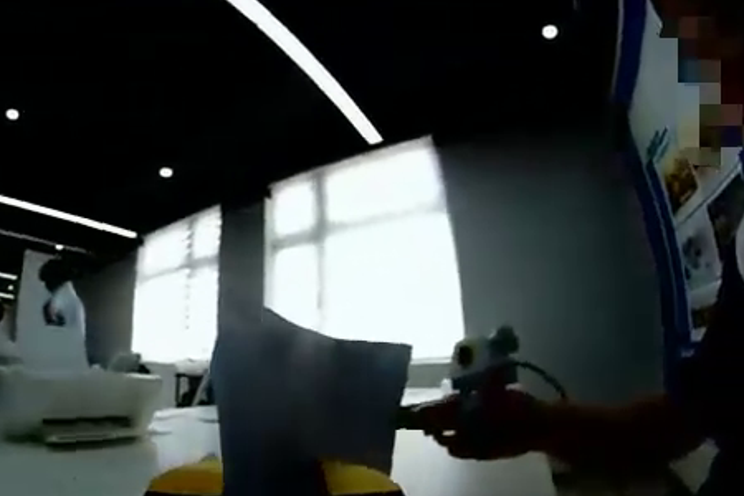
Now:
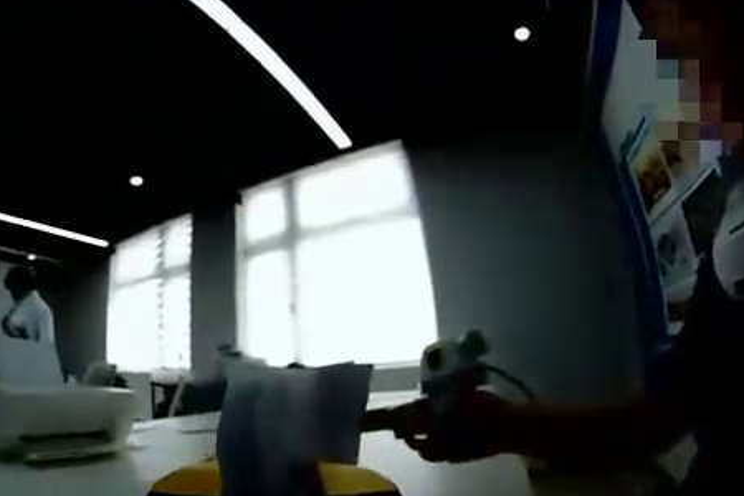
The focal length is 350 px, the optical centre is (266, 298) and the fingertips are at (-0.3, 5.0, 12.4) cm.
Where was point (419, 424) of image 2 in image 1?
[447, 420]
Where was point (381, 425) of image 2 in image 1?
[409, 423]
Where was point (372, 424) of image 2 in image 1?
[404, 420]
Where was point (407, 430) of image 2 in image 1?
[435, 427]
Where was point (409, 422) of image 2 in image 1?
[433, 419]
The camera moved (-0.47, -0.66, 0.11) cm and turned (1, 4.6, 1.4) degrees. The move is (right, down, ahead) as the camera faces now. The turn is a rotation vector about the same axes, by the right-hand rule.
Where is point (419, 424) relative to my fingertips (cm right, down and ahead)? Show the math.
Same point in image 1: (447, 420)
Lens distortion: too large to triangulate
Depth ≈ 32.2 cm
Right of the camera ≈ 15.8 cm
Down from the camera ≈ 13.0 cm
From the fingertips = (right, down, depth) − fingertips = (15.8, 13.0, 32.2) − (-0.3, 5.0, 12.4) = (16.1, 8.0, 19.8) cm
Between the fingers? no
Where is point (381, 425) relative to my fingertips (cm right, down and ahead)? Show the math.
Same point in image 1: (409, 423)
Lens distortion: too large to triangulate
Depth ≈ 32.7 cm
Right of the camera ≈ 11.7 cm
Down from the camera ≈ 13.0 cm
From the fingertips = (right, down, depth) − fingertips = (11.7, 13.0, 32.7) − (-0.3, 5.0, 12.4) = (12.0, 8.0, 20.3) cm
Between the fingers? no
